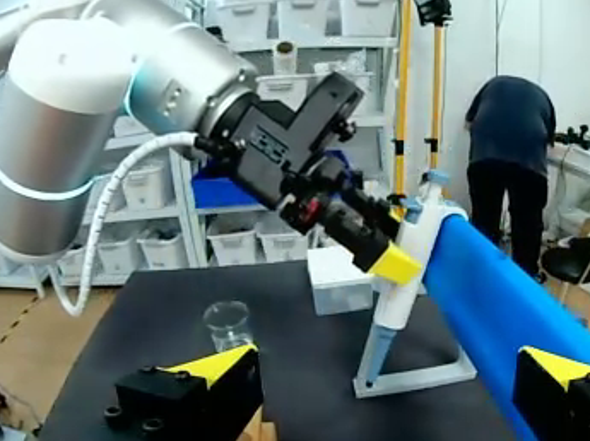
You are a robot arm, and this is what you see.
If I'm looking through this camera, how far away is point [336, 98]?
Point [336, 98] sits about 9.6 in away.

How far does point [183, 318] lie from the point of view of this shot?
It's roughly 24.9 in from the lens.

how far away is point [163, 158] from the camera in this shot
The depth is 83.6 in.

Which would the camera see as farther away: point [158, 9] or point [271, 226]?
Point [271, 226].

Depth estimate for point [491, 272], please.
Depth: 7.7 in.

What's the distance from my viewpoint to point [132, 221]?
Approximately 91.7 in.

